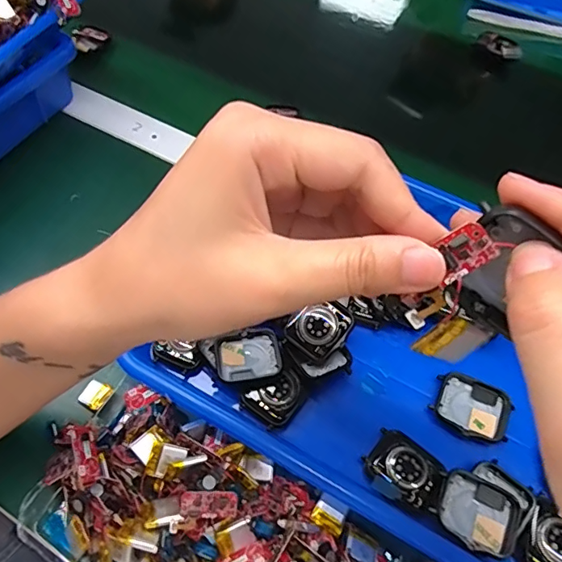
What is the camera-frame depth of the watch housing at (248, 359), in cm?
33.1
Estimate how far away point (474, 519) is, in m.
0.28
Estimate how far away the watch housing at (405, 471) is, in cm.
29.7
